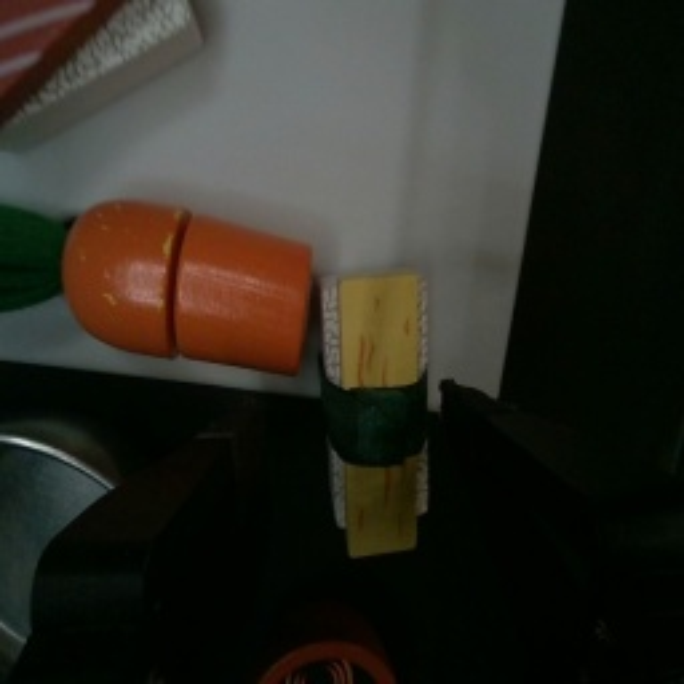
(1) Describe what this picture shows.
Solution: A dim close-up shows toy food on a white surface, including an orange carrot with a green top and a yellow-topped sushi piece with a dark green band, with dark gripper fingers on either side of the sushi and part of a metal container at the left.
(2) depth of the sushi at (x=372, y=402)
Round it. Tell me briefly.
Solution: 14 centimetres or so.
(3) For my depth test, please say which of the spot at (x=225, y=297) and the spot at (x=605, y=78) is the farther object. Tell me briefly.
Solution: It would be the spot at (x=605, y=78).
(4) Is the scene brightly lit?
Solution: No, it is dim.
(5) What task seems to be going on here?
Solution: The gripper seems to be picking up or placing a toy piece of sushi.
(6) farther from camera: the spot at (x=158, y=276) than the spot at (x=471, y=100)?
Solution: Nope
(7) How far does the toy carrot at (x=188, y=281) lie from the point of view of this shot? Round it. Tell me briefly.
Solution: Depth: 13 centimetres.
